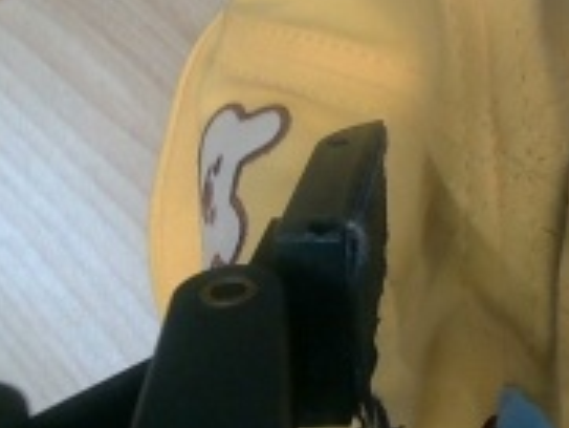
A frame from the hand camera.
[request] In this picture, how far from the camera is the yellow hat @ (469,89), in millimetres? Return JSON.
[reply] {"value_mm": 88}
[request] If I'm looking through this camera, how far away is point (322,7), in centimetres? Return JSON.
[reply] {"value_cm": 13.9}
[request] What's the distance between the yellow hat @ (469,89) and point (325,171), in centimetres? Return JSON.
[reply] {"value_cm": 2.2}
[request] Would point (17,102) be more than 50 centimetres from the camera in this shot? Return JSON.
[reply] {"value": false}
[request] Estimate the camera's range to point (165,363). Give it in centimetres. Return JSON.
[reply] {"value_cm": 6.4}
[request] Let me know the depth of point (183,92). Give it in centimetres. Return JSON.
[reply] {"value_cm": 23.7}
